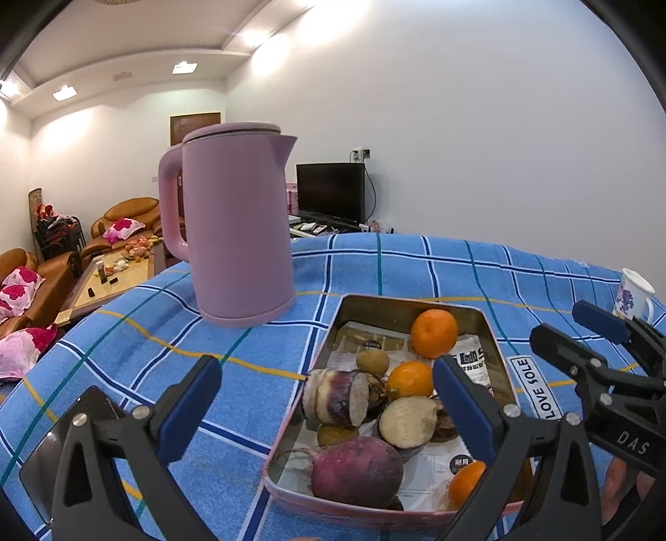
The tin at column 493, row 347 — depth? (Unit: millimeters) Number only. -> 181
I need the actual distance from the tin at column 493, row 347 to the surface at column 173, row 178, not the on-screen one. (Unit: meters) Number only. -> 0.402
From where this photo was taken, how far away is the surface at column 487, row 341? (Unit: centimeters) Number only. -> 19.8
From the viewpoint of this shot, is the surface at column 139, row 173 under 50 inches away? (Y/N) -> N.
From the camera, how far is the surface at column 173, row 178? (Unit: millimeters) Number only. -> 267
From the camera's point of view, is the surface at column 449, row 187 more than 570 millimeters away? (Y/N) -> Y.
